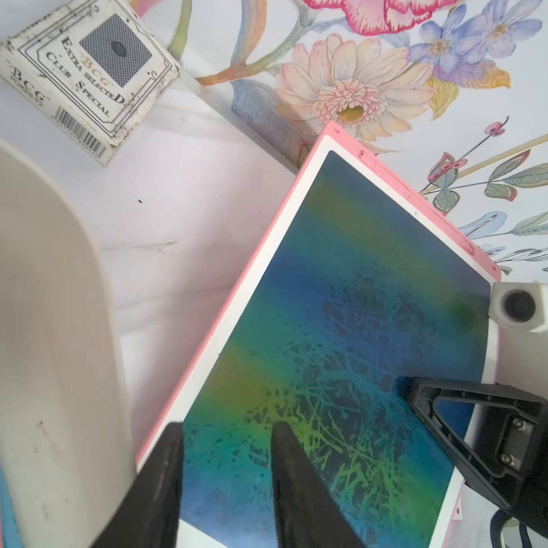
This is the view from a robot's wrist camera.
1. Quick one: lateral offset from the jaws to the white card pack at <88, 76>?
0.077 m to the left
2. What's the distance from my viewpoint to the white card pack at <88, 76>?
0.168 m
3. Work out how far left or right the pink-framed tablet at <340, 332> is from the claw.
0.069 m to the right
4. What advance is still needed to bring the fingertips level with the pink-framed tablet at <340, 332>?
0.090 m
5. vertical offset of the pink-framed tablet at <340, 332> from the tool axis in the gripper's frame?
0.031 m down
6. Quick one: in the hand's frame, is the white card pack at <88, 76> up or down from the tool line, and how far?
0.100 m up
